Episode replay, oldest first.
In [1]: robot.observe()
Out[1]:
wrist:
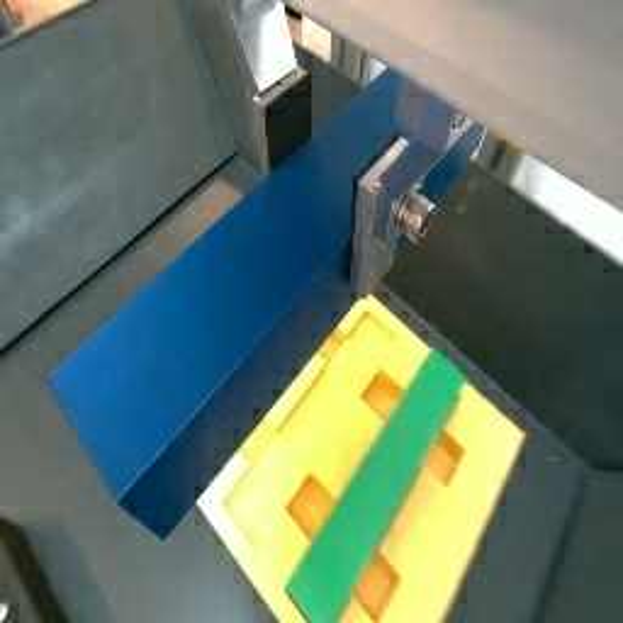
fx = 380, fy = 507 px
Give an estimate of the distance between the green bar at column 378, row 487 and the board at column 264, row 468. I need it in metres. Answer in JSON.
{"result_m": 0.101}

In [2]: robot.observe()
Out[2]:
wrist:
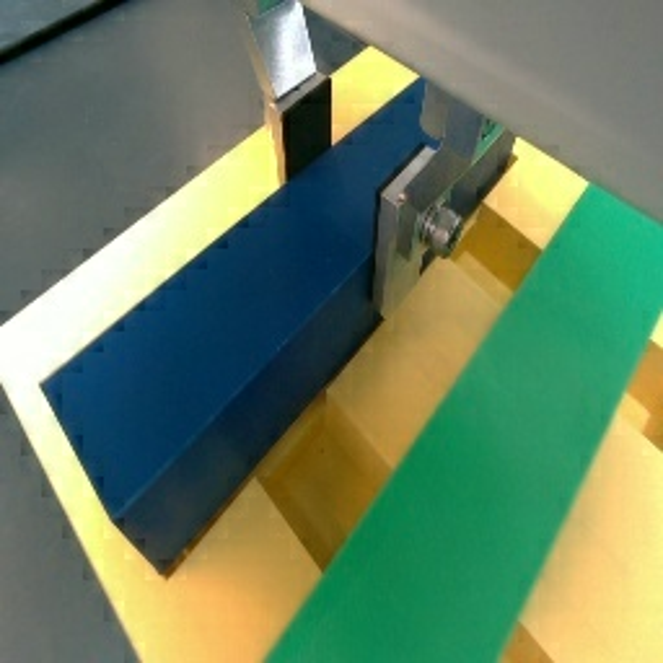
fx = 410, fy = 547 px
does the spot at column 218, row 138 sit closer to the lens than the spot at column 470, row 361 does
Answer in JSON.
{"result": false}

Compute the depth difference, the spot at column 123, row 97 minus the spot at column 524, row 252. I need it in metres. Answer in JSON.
{"result_m": 0.108}

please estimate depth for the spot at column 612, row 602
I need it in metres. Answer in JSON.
{"result_m": 0.117}

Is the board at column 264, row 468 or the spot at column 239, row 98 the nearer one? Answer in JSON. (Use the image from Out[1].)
{"result": "board at column 264, row 468"}

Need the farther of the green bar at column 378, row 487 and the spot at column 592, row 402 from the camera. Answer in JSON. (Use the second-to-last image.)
{"result": "spot at column 592, row 402"}

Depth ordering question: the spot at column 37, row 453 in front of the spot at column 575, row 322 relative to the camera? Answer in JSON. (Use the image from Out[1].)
{"result": false}

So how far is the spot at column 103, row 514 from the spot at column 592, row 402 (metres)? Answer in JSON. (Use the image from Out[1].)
{"result_m": 0.467}

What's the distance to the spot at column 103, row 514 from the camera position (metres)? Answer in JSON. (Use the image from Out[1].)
{"result_m": 0.357}

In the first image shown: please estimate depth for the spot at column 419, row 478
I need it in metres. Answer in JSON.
{"result_m": 0.325}

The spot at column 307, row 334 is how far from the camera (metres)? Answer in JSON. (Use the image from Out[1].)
{"result_m": 0.135}

